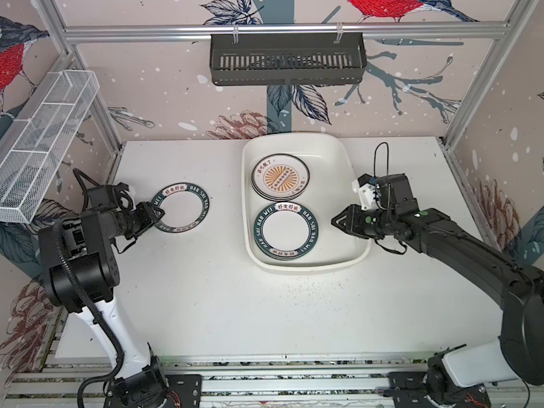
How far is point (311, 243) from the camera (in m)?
0.950
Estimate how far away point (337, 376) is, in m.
0.782
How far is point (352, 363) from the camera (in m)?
0.811
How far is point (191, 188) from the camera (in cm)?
110.1
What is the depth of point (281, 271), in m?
0.917
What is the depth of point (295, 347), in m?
0.815
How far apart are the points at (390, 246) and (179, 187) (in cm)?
65.1
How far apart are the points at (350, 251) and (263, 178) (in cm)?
34.4
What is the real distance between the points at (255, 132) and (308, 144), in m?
0.224
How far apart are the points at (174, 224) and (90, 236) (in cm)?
48.2
